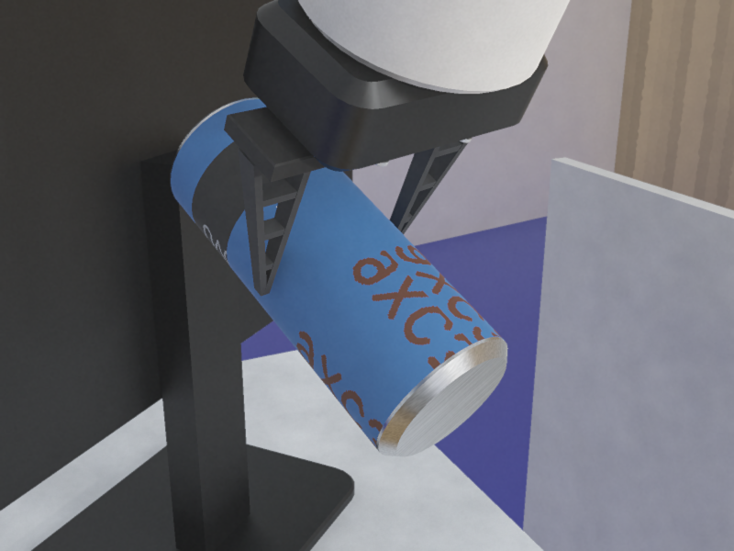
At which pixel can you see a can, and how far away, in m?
(350, 297), 0.264 m

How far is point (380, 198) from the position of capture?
11.762 ft

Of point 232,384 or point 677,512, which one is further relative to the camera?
point 677,512

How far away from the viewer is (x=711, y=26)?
12.436 ft

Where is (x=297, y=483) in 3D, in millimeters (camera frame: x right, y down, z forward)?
(-53, 160, 663)

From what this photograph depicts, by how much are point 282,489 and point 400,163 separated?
3011mm

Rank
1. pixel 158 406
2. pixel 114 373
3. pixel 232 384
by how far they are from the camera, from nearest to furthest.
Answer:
1. pixel 114 373
2. pixel 232 384
3. pixel 158 406

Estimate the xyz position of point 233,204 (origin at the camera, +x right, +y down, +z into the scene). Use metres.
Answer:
(-0.045, -0.024, 0.290)

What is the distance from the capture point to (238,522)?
2.011 feet

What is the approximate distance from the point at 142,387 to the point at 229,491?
11.1cm

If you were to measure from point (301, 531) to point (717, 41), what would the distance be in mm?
3749

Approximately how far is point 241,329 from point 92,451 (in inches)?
7.93

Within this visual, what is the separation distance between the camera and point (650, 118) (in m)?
4.146

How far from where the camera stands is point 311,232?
27.6cm

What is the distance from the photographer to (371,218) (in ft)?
0.931

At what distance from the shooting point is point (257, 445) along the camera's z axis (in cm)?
73.3

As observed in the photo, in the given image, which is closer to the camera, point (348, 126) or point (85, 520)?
point (348, 126)

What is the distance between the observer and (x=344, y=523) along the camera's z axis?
633 millimetres
